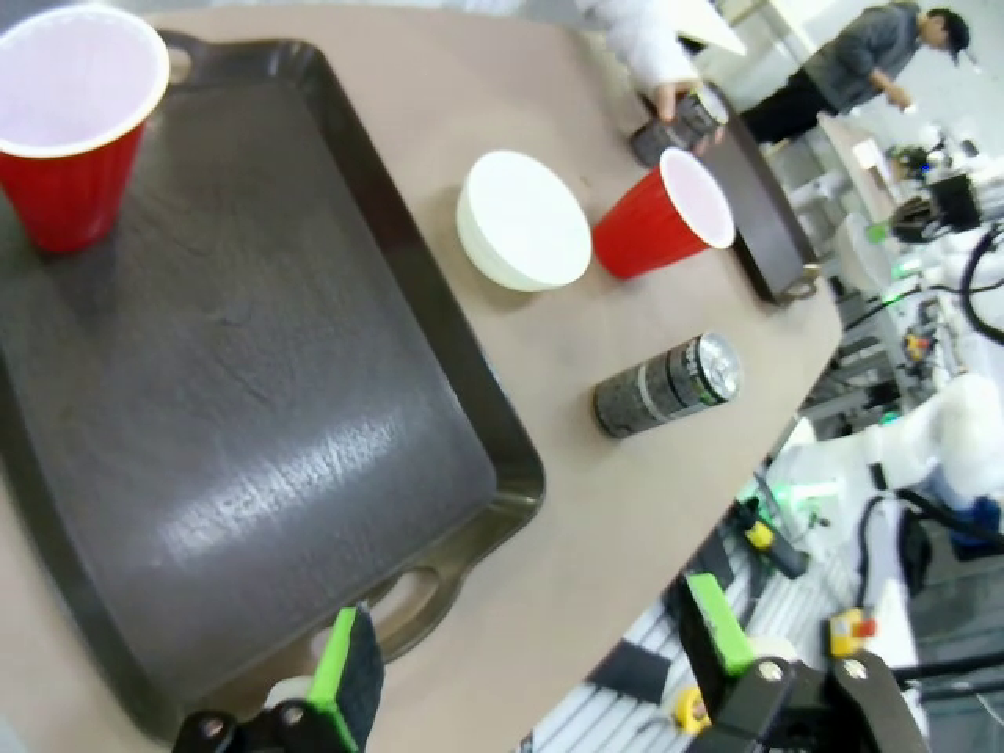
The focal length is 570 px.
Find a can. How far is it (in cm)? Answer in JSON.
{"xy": [692, 377], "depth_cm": 37.0}
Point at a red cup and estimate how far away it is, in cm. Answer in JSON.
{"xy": [675, 215], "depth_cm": 43.2}
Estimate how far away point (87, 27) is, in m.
0.178
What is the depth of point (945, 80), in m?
2.432
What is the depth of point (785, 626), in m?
0.793
